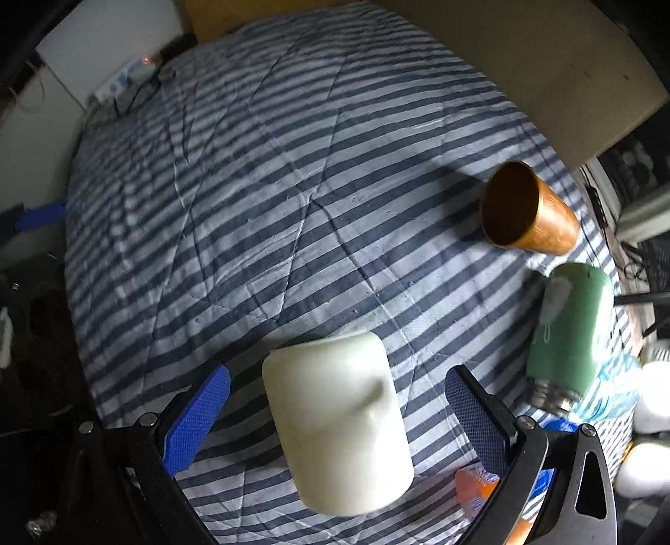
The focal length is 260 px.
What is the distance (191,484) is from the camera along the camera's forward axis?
0.512ft

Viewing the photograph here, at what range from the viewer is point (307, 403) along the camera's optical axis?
4.53 inches

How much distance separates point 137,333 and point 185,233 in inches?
3.91

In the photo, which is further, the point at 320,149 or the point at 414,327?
the point at 320,149

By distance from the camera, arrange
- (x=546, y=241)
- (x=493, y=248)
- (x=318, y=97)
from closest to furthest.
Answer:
1. (x=546, y=241)
2. (x=493, y=248)
3. (x=318, y=97)

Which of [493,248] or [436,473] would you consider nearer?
[436,473]

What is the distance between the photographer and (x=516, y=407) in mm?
178

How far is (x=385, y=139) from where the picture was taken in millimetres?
213

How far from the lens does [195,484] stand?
157 mm

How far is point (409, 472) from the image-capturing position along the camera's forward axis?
0.11m

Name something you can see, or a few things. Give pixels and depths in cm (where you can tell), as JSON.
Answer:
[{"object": "striped bedspread", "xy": [272, 210], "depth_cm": 19.7}, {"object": "orange-blue packet", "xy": [478, 482], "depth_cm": 13.3}, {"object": "green flask", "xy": [574, 336]}, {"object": "cream-white cup", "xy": [339, 424], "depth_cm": 11.1}, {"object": "copper cup", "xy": [528, 214], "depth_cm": 16.4}]

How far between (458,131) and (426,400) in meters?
0.27

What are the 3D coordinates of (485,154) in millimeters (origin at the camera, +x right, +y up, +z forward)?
(160, 145, 216)

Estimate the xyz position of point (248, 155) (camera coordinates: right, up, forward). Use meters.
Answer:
(-0.080, 0.123, 0.204)

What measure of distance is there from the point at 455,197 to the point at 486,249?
2.11 inches

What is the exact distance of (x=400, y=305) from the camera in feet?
0.62

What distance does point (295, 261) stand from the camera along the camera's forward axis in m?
0.19

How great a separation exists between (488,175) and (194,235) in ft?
0.93
